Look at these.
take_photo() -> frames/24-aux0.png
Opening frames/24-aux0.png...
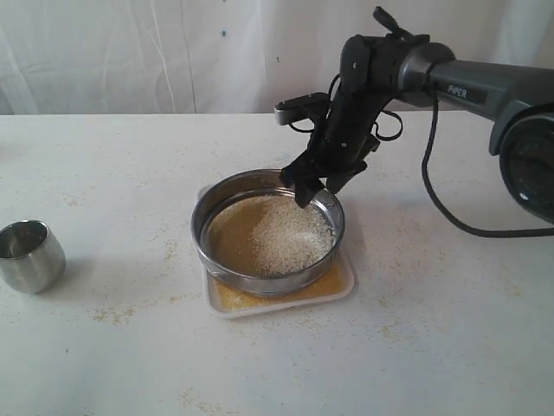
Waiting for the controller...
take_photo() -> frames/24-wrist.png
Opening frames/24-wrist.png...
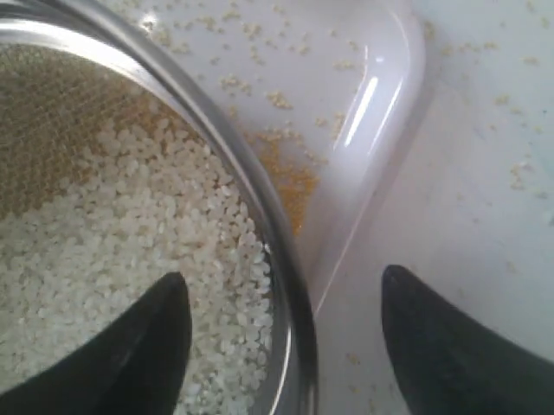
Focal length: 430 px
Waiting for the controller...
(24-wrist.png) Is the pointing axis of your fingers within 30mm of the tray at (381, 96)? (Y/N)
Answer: N
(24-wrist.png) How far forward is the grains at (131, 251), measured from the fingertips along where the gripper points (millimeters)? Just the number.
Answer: 33
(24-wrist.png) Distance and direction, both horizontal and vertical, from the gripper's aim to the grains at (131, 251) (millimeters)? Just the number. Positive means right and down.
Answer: -52, -1
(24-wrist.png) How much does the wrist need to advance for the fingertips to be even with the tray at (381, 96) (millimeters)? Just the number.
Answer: 46
